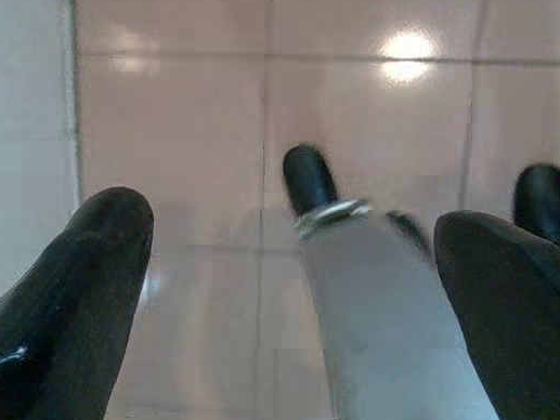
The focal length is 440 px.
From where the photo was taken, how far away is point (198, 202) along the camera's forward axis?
2.212 feet

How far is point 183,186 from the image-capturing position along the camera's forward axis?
26.38 inches

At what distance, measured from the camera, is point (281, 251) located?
685 mm

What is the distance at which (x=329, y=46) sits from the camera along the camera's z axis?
2.008 feet

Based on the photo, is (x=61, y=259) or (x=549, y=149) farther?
(x=549, y=149)

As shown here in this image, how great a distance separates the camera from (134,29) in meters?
0.623

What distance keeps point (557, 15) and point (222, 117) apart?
47.7cm

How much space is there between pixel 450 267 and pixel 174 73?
60.6 centimetres

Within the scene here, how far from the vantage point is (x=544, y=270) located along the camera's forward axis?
0.072 meters

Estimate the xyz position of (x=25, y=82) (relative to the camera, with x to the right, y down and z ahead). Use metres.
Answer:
(-0.321, -0.161, 0.540)

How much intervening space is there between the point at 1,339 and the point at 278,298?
0.657 m

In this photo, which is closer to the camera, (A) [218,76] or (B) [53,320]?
(B) [53,320]

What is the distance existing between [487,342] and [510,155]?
62.8cm

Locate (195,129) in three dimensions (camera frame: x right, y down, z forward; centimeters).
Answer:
(-12.6, -12.0, 65.0)

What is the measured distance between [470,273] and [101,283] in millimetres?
70

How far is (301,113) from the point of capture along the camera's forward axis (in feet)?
2.088

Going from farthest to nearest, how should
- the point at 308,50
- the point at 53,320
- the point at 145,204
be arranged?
the point at 308,50
the point at 145,204
the point at 53,320

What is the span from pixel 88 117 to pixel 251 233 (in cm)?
30.5

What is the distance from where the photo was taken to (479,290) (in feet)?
0.288

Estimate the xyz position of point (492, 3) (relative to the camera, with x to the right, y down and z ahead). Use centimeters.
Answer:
(28.6, -27.8, 58.8)

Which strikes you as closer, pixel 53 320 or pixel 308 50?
pixel 53 320

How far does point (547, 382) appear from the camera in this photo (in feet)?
0.228

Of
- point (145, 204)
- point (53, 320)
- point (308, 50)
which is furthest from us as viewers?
point (308, 50)
